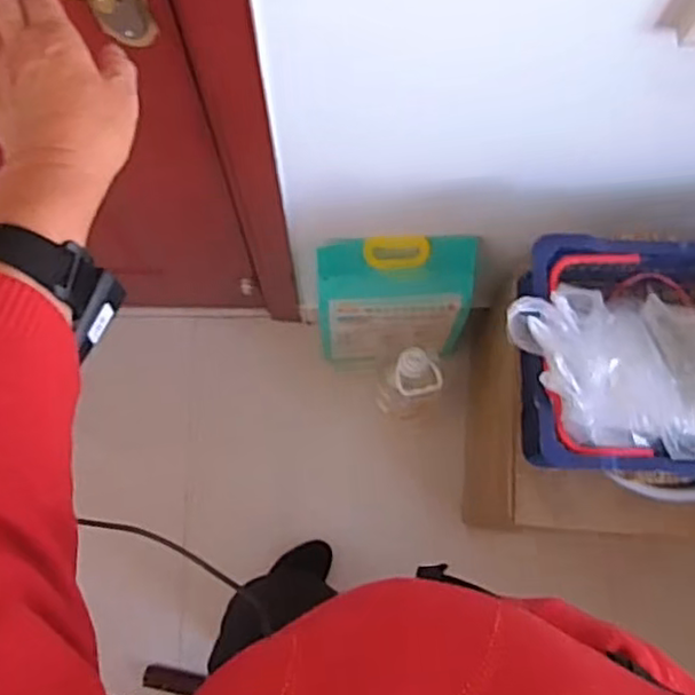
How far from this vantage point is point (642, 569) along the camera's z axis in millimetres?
1405

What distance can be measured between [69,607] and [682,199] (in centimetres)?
118.3

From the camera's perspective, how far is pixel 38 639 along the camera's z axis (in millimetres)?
273

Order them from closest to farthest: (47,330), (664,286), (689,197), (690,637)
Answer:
(47,330) < (664,286) < (689,197) < (690,637)

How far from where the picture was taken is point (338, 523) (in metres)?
1.404

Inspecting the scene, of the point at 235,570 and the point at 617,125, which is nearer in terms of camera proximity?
the point at 617,125

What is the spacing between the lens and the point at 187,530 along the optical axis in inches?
55.12

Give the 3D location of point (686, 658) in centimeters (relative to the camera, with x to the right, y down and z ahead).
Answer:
(61.7, 56.8, 137.0)

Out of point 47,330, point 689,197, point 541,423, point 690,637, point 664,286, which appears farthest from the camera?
point 690,637

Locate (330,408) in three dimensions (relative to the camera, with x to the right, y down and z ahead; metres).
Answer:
(-0.034, 0.119, 1.470)

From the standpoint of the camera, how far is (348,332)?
1.281 m

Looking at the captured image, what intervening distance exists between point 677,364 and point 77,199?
689 mm

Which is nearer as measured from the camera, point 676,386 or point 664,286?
point 676,386

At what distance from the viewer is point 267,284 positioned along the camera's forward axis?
1.326 meters

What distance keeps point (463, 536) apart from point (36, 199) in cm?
116.5

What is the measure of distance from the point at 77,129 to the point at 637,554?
1304 mm

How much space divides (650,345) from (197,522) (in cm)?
89.8

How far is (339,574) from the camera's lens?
1385 millimetres

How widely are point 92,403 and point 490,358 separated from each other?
73.7 centimetres

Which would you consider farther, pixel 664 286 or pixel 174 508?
pixel 174 508

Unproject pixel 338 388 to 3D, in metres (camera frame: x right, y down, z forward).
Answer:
(-0.018, 0.081, 1.477)

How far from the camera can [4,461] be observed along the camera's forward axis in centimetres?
35.0

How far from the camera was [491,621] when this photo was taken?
1.081 ft
